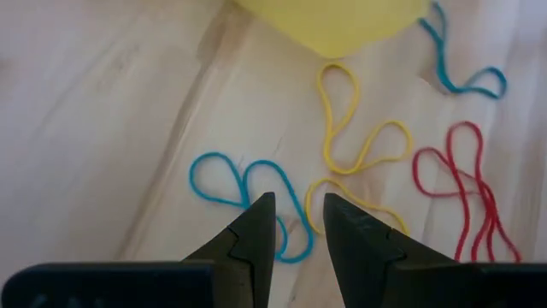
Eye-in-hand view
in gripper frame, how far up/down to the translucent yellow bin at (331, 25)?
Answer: The gripper should go 72 mm up.
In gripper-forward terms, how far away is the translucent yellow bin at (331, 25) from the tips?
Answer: Close to 75 mm.
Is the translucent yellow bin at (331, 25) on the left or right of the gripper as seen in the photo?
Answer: Right, no doubt.
